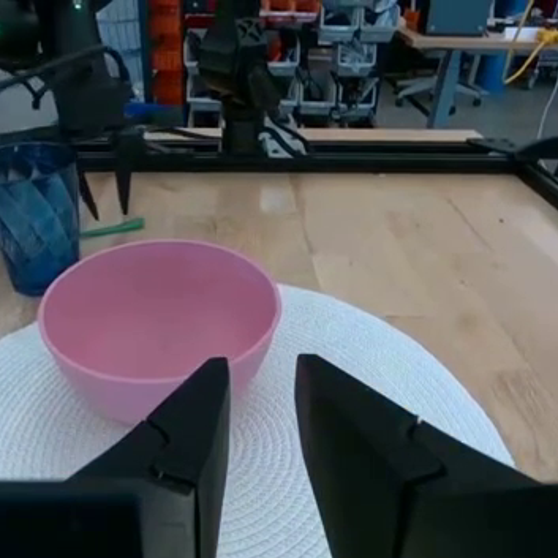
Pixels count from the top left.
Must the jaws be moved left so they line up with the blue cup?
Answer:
Yes
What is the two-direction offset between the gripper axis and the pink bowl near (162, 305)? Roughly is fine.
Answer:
Left: 0.05 meters; down: 0.10 meters
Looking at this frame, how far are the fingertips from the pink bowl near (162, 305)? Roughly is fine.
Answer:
0.29 meters
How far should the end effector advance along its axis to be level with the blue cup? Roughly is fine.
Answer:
0.31 meters
